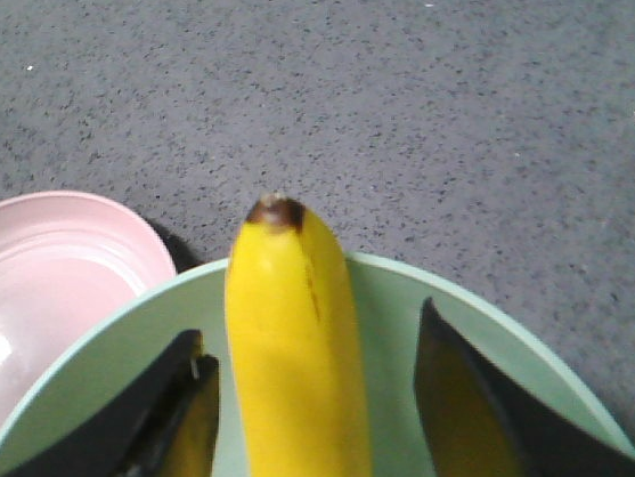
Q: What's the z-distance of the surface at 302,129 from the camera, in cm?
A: 34.1
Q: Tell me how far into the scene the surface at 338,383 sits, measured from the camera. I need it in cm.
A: 16.6
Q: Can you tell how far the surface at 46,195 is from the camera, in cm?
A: 31.0
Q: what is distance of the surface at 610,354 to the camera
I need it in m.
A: 0.252
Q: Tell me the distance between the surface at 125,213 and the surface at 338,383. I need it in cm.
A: 17.7
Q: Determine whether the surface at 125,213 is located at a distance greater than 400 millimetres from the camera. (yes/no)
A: No
